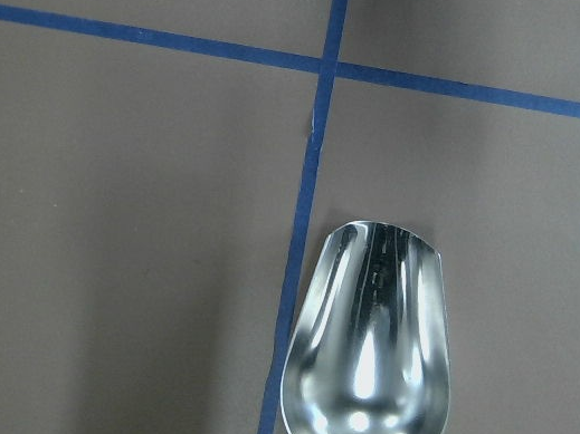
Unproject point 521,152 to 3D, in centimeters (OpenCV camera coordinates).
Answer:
(15.2, -4.3, 33.5)

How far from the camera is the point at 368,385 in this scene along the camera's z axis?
31.8 centimetres

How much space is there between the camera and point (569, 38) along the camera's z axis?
332mm

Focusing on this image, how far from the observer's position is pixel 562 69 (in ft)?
1.090

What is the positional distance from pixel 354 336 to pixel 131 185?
0.172 m

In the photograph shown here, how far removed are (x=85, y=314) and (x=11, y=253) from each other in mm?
62

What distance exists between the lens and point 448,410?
31.5cm

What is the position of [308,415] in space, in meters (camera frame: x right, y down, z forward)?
(0.012, 0.121, 0.320)

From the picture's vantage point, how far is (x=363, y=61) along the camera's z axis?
1.093 ft

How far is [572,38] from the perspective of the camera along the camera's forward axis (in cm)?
33.2

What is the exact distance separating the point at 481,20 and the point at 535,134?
3.27 inches

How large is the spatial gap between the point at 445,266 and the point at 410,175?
0.208ft

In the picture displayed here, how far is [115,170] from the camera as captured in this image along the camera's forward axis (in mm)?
337

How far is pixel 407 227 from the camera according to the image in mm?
337

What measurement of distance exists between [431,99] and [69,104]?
23.6 centimetres

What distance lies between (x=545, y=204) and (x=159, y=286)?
258 millimetres

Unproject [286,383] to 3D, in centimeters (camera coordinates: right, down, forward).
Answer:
(-0.2, 10.2, 32.2)

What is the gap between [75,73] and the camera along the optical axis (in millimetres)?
334
